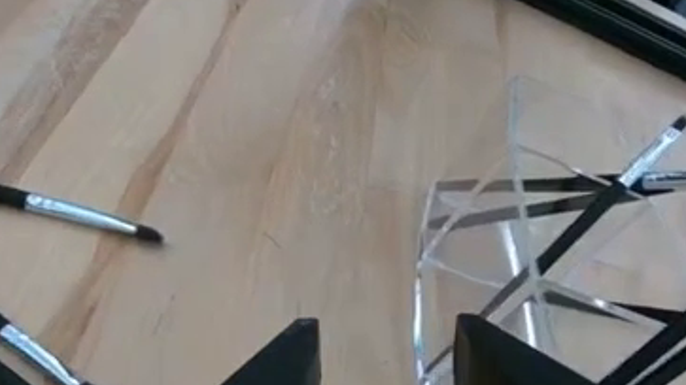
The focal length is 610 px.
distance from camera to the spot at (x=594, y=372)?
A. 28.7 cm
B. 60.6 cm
A
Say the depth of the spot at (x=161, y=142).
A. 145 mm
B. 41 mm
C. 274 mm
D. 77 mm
C
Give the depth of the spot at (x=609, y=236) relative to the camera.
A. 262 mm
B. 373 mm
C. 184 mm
B
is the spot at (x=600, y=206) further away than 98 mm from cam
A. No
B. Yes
B
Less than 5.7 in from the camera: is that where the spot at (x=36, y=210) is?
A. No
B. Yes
A
